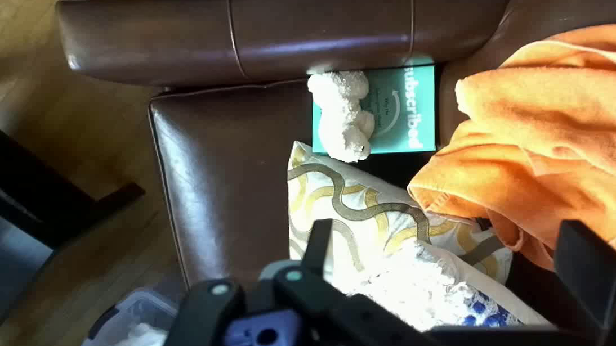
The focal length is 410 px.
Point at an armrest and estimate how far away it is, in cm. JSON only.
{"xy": [251, 34], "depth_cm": 61.3}
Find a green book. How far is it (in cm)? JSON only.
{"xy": [398, 100], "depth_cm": 77.3}
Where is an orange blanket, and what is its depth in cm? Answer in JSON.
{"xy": [587, 143], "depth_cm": 49.2}
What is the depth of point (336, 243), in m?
0.717
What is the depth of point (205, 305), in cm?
10.1
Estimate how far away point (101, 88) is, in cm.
124.1
